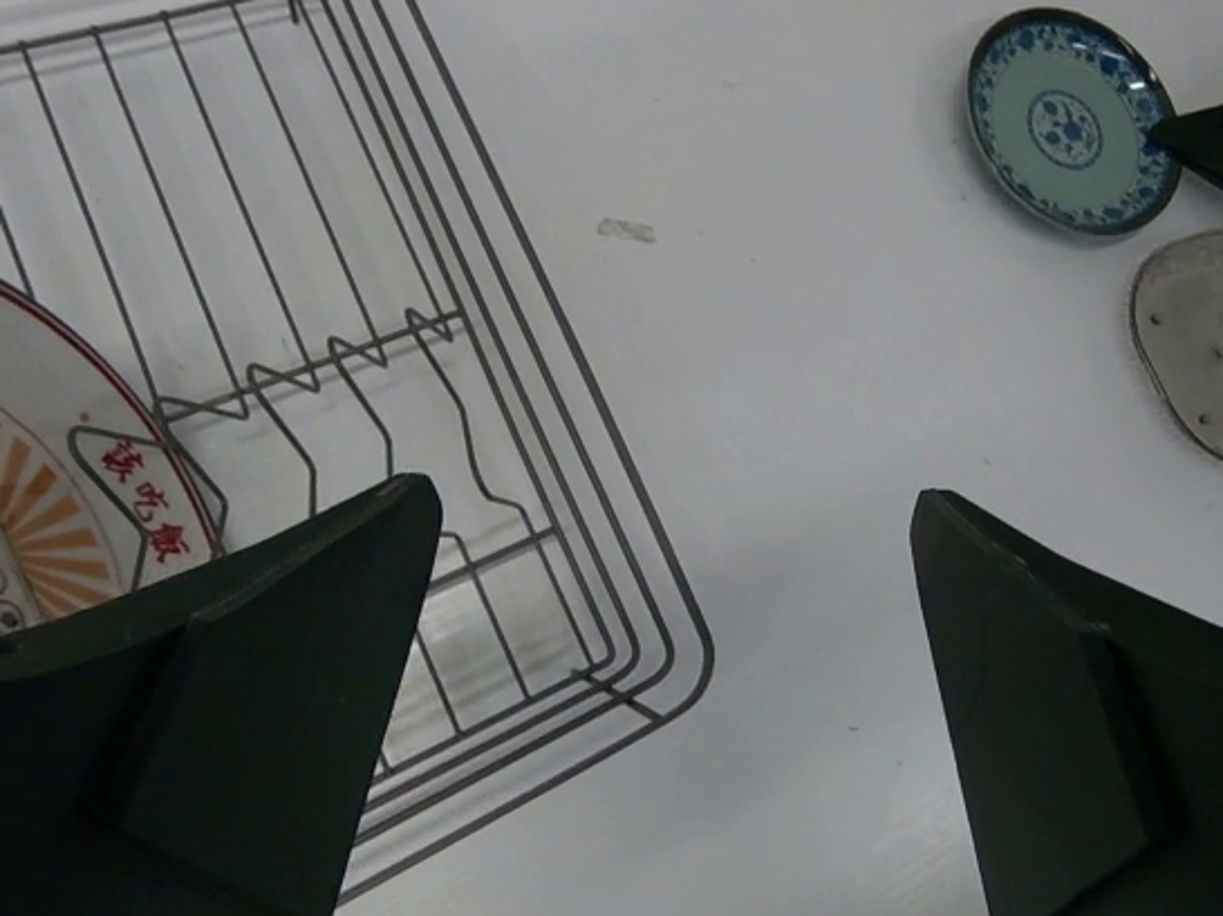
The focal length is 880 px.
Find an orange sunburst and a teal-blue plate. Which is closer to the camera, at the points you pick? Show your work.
Orange sunburst: at (61, 552), depth ≈ 29.5 cm
Teal-blue plate: at (1067, 101), depth ≈ 54.9 cm
Depths: 29.5 < 54.9
Answer: orange sunburst
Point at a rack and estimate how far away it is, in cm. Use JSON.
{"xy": [245, 182], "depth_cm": 42.0}
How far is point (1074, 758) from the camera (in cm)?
8.5
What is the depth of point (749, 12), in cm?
51.8
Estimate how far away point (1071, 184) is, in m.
0.531
